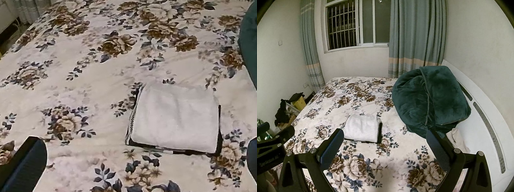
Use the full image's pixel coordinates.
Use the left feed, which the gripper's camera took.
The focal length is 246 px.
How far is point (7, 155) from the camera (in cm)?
66.5
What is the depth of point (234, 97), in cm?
87.7
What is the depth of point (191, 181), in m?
0.641
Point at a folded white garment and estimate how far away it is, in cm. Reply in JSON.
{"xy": [175, 116], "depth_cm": 71.0}
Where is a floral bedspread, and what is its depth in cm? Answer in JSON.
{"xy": [103, 51], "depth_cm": 105.9}
